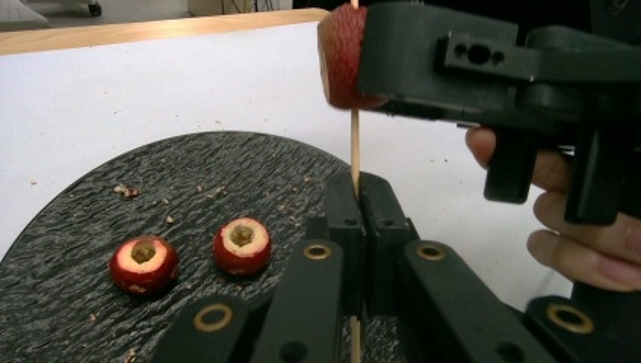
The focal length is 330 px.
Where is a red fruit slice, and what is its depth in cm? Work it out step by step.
Location: (241, 239)
Opposite edges: (213, 246), (269, 246)
Apparent size = 269 − 213 = 56 px
Actual size ≈ 2.9 cm
Distance from the camera = focal length × actual size / apparent size = 330 × 2.9 / 56 = 17.1 cm
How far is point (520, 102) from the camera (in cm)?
9.0
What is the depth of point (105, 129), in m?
0.250
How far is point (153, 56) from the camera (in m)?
0.336
